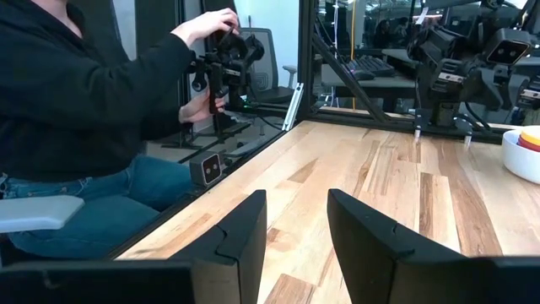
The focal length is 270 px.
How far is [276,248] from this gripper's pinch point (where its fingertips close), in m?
0.24

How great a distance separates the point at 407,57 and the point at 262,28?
5.249 feet

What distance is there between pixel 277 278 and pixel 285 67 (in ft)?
8.20

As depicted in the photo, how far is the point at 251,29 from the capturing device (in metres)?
2.41

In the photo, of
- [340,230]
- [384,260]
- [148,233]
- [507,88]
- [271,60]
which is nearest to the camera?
[384,260]

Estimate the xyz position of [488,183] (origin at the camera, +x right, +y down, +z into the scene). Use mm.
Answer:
(368, 51, 466)

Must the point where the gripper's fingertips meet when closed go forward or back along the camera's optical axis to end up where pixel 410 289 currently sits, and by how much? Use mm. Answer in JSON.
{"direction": "back", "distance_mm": 56}

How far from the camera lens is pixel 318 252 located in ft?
1.07

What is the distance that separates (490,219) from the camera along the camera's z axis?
37.5 cm

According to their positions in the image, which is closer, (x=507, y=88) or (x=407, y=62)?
(x=507, y=88)

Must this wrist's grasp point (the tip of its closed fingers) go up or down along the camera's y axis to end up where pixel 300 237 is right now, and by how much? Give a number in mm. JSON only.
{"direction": "down", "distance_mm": 88}

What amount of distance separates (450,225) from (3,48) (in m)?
0.68

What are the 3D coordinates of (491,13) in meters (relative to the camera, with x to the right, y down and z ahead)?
(0.395, -0.254, 0.493)

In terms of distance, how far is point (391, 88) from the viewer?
1045 millimetres

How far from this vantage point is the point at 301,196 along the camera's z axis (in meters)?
0.44

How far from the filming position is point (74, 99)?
445mm

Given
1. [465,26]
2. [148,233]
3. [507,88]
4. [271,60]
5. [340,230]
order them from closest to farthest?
[340,230] → [148,233] → [507,88] → [465,26] → [271,60]

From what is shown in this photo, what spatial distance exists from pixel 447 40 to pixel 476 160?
0.833ft

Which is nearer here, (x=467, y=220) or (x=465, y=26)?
(x=467, y=220)

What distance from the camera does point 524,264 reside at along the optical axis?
0.04 metres

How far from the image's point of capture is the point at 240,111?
36.93 inches

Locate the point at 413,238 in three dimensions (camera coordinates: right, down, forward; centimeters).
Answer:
(3.3, 2.0, 6.5)

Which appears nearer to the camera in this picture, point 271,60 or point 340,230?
point 340,230

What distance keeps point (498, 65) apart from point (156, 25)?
2406 mm

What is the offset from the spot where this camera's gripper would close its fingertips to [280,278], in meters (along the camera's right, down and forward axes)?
(-0.003, 0.114, 0.183)

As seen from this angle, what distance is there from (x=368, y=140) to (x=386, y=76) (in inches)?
23.91

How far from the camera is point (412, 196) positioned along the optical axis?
1.423ft
